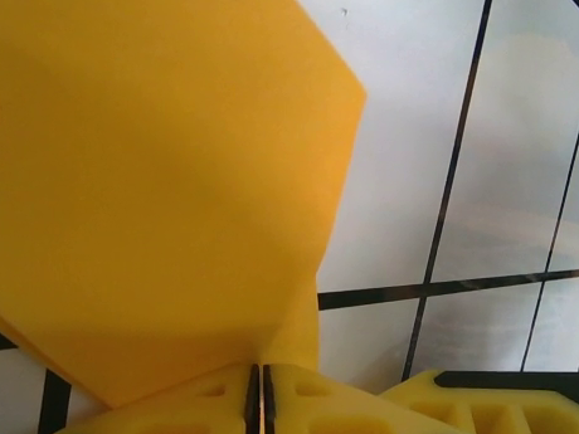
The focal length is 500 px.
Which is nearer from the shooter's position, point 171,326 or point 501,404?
point 171,326

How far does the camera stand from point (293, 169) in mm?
91

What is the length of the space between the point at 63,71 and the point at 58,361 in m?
0.04

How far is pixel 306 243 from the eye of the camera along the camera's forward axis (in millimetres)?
98

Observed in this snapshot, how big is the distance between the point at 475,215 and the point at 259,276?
8.8 centimetres

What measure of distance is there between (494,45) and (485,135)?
0.081 feet

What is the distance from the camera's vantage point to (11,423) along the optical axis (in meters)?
0.06

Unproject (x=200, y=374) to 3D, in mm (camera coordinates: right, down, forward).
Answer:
(-15, 27, 85)

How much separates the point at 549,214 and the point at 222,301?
0.16 meters

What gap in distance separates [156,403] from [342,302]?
5.2 centimetres

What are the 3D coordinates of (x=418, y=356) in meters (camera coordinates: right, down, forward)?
(0.037, 0.040, 0.146)

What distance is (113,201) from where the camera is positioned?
0.07m

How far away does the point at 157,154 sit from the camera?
0.232 ft

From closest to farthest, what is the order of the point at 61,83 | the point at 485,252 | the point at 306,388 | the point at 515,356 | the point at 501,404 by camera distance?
the point at 61,83 < the point at 306,388 < the point at 501,404 < the point at 485,252 < the point at 515,356

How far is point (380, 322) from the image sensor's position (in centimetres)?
12.7

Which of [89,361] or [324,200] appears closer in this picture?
[89,361]

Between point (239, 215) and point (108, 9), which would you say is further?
point (239, 215)

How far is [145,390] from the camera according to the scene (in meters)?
0.08

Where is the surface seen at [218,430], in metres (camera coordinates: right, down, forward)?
(-0.010, 0.029, 0.067)

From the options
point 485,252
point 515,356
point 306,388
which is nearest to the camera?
point 306,388

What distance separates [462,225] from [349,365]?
0.06 metres

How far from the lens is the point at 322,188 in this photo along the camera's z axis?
0.323 feet

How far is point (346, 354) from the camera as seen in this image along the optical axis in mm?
119
